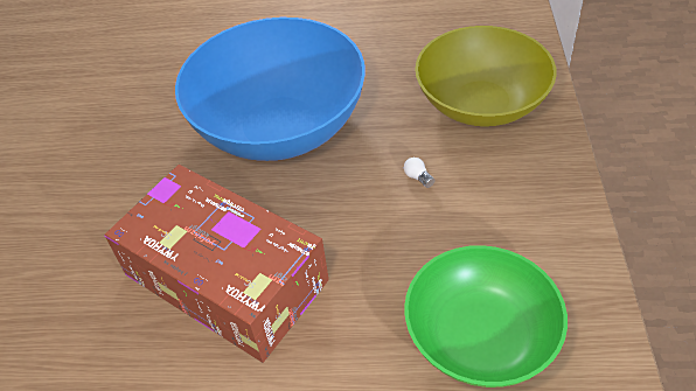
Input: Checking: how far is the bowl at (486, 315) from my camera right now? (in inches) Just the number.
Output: 23.6
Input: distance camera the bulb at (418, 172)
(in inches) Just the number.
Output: 27.2
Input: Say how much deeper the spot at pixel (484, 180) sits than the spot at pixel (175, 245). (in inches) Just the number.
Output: 4.2
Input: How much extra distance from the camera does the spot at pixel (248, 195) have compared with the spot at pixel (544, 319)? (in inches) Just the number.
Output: 4.9
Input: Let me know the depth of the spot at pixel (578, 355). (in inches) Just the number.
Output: 22.7
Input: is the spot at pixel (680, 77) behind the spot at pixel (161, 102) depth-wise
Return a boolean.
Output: true
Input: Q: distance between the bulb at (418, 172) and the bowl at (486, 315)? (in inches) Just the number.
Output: 6.2
